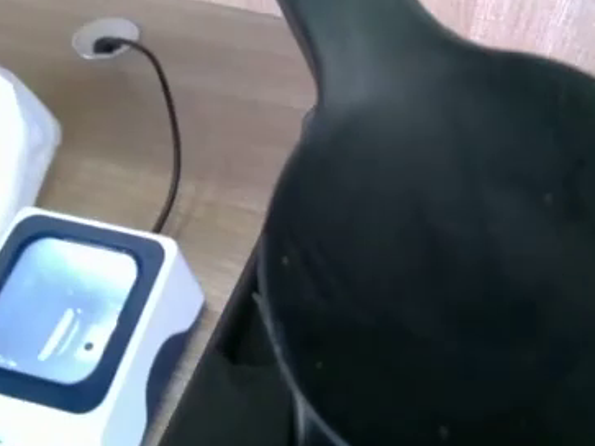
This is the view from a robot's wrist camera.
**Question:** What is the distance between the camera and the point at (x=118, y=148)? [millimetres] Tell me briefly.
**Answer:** The point at (x=118, y=148) has a depth from the camera of 418 millimetres.

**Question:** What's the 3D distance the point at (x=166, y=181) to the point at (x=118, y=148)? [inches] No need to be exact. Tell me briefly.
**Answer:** The straight-line distance between the point at (x=166, y=181) and the point at (x=118, y=148) is 2 inches.

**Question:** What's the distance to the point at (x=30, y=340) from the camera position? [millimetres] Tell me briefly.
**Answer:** Seen from the camera, the point at (x=30, y=340) lies at a depth of 261 millimetres.

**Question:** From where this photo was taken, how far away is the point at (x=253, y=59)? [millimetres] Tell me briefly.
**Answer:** The point at (x=253, y=59) lies at roughly 477 millimetres from the camera.

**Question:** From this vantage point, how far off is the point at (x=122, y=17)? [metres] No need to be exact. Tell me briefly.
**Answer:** The point at (x=122, y=17) is at a depth of 0.52 metres.

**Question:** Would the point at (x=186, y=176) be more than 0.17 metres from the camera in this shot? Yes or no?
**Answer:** Yes

